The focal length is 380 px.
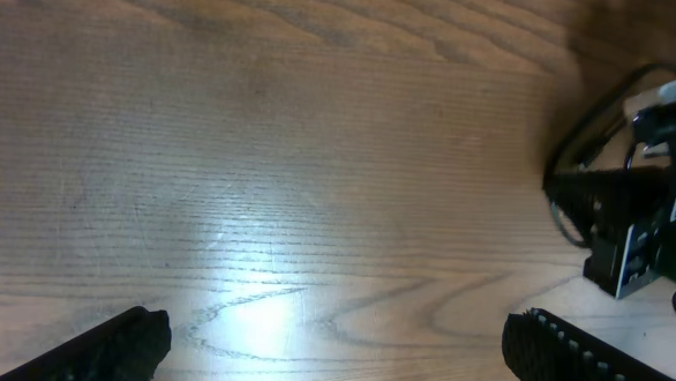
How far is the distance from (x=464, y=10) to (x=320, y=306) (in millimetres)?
245

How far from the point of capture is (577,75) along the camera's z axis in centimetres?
29.9

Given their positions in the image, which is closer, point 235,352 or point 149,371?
point 149,371

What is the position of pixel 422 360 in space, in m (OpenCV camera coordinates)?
(0.083, 0.167, 0.363)

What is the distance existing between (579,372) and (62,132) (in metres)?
0.260

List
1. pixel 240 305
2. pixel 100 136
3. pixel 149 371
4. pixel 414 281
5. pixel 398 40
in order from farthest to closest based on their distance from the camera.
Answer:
pixel 414 281
pixel 240 305
pixel 398 40
pixel 100 136
pixel 149 371

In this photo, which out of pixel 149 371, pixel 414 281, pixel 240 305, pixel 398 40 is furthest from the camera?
pixel 414 281

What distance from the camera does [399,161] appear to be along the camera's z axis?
281 mm

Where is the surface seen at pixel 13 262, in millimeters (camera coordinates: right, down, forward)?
(-202, 45, 231)

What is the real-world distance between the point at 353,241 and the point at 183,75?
166mm

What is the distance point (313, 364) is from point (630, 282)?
0.810 feet

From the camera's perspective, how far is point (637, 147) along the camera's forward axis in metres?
0.343

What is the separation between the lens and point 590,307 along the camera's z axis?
0.408 meters

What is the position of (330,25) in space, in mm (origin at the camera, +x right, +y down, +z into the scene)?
(-5, -103, 235)

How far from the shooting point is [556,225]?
13.77 inches

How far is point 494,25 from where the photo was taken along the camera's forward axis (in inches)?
10.43

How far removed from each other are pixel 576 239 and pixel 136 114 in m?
0.392

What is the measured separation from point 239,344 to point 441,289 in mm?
180

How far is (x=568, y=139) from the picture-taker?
0.318m

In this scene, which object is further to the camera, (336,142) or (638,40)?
(638,40)

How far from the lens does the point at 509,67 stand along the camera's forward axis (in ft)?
0.917

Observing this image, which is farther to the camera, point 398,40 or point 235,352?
point 235,352

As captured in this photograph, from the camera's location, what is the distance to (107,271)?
249mm
